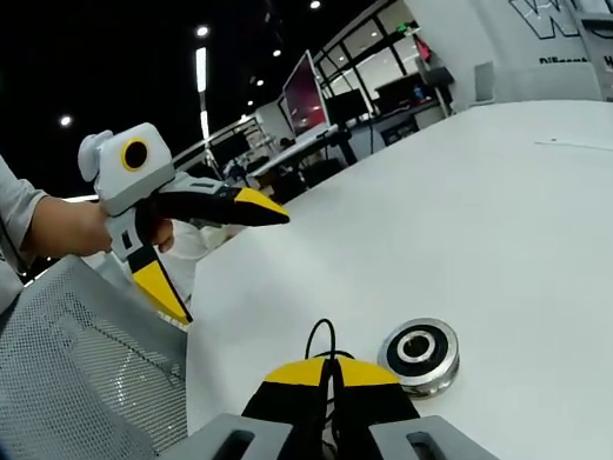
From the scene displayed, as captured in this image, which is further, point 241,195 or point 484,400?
point 241,195

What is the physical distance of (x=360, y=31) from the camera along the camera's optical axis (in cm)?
282.1

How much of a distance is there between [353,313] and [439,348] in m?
0.085

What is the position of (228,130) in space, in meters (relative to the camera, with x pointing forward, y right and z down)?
(4.454, -1.554, -1.950)

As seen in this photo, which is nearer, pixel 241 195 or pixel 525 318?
pixel 525 318

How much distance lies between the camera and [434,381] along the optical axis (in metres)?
0.087

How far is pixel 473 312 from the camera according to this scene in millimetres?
120

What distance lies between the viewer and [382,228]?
10.68 inches

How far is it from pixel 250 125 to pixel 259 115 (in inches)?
11.28

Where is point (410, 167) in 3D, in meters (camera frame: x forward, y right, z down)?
(0.423, 0.190, -0.117)

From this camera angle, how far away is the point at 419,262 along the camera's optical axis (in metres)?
0.188

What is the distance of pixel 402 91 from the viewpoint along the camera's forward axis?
2.330 meters

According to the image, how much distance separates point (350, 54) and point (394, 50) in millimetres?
938

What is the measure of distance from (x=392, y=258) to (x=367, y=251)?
35 mm

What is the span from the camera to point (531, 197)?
17.3 centimetres

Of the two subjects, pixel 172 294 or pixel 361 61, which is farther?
pixel 361 61

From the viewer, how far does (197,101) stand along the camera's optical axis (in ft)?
10.923

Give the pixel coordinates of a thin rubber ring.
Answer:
(319, 328)
